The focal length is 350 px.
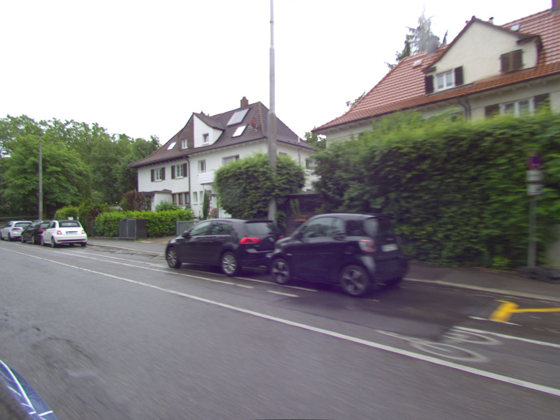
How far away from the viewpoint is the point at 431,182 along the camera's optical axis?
8.70 m

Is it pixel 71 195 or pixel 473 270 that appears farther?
pixel 71 195

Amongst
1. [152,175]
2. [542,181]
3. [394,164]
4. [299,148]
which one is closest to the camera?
[542,181]

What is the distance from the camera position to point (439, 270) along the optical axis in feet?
28.3

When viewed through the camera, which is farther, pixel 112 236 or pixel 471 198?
pixel 112 236

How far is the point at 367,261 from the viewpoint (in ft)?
20.3

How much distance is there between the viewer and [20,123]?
5775cm

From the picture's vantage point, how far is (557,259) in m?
7.32

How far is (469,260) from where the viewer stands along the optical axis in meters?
8.45

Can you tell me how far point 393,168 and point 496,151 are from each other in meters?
2.37

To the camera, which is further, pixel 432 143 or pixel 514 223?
pixel 432 143

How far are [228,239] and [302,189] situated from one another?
18.6ft

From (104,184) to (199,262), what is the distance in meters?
54.4

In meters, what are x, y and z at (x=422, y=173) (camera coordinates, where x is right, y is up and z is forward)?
(3.72, 0.94, 8.96)

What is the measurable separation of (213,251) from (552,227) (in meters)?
7.81

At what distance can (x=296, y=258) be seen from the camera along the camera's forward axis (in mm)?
7086

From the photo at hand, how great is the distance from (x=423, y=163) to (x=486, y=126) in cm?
161

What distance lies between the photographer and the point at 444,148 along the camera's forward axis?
8.35 metres

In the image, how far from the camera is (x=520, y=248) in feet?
25.2

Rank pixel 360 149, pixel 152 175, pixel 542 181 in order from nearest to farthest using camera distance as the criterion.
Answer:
pixel 542 181 → pixel 360 149 → pixel 152 175

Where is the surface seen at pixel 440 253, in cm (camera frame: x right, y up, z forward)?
(415, -109, 882)

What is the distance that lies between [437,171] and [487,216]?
1586mm

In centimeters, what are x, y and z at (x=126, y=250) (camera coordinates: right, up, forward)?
(-749, -192, 1740)
